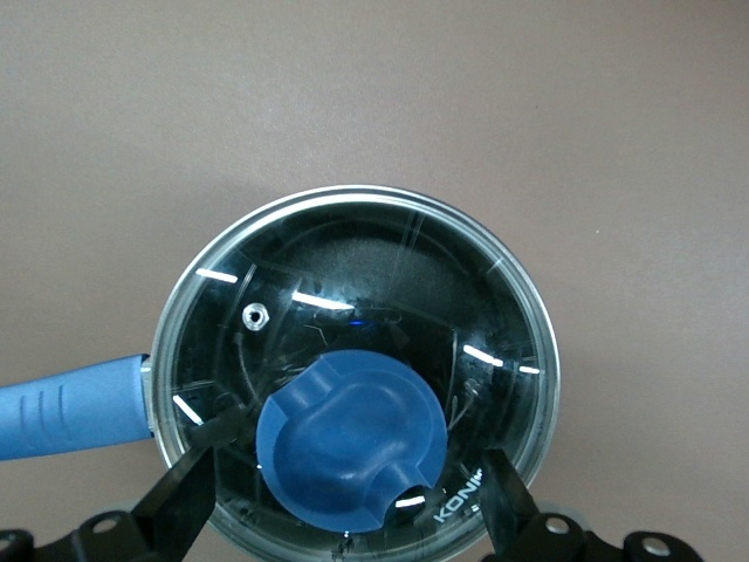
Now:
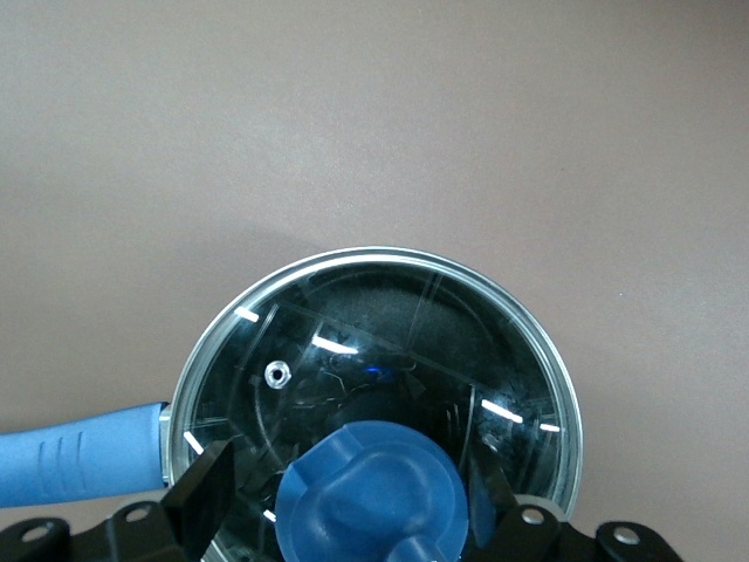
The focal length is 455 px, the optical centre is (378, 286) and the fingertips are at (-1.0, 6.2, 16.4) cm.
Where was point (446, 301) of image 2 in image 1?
[427, 248]
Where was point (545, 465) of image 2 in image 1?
[524, 405]
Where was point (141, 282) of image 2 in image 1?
[114, 242]
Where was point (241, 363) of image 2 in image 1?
[224, 321]
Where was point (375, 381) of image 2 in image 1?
[358, 331]
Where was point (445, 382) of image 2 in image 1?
[427, 328]
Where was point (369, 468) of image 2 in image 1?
[348, 399]
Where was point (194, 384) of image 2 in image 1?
[173, 334]
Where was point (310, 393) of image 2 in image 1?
[294, 347]
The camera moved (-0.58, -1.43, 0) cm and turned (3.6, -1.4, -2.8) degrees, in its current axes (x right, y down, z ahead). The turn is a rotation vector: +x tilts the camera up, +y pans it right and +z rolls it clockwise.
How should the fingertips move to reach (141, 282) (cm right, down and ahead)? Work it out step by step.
Same point in image 1: (114, 242)
Lens distortion: small
With the camera's turn undone = (114, 242) rotated by (-3.6, 1.4, 2.8) degrees = (132, 259)
Parallax in y = 259 - 282 = -23 px
Pixels from centre = 259 - 286 = -27 px
Depth = (focal length * move down - pixels from centre * move ahead) / parallax = (455 * (-1.43) - (-27) * 0) / (-23) = (-650.65 - 0) / (-23) = -650.65 / (-23) = 28.3 cm
Right of the camera: about -14.9 cm
Down from the camera: about -0.2 cm
Offset = (right, down, depth) - fingertips = (-14.9, -0.2, 28.3) - (-1.0, 6.2, 16.4) = (-13.9, -6.4, 11.9) cm
Between the fingers? no
